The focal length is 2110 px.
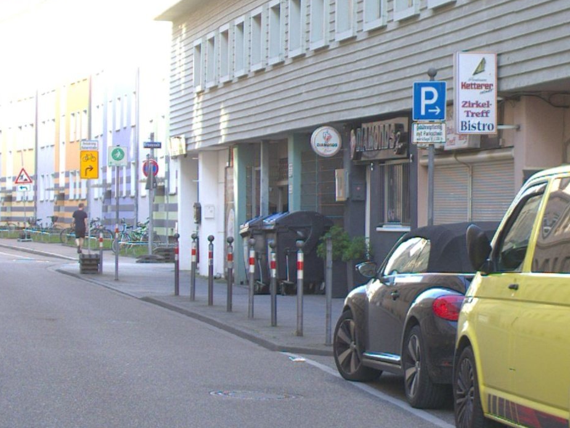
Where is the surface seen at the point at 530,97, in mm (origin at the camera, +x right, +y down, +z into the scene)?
(3042, -1427, 26135)

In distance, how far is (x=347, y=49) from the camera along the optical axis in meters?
35.4

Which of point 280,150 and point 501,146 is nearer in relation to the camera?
point 501,146

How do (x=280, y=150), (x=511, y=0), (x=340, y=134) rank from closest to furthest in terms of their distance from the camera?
(x=511, y=0) < (x=340, y=134) < (x=280, y=150)

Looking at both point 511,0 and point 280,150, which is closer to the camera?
point 511,0

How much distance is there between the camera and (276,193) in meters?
44.8

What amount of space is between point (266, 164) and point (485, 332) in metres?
31.2

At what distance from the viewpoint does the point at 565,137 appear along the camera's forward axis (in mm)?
25771

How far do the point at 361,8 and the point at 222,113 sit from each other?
46.6 ft

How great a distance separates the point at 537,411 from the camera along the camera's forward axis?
501 inches

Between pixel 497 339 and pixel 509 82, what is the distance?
40.5ft

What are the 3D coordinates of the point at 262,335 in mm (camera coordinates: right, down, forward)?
(-281, 1475, 25882)

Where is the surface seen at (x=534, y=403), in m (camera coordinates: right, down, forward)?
(1.51, 1.14, 12.76)

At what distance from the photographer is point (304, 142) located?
39732 millimetres

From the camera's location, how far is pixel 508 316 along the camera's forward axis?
1349 centimetres

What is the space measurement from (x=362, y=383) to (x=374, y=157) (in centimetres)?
1568

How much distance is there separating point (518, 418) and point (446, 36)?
16.4 m

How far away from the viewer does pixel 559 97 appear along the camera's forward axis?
2574 cm

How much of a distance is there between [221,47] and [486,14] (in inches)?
846

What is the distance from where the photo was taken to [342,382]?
19224mm

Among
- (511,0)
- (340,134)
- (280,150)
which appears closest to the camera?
(511,0)

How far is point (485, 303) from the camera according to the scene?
46.9ft
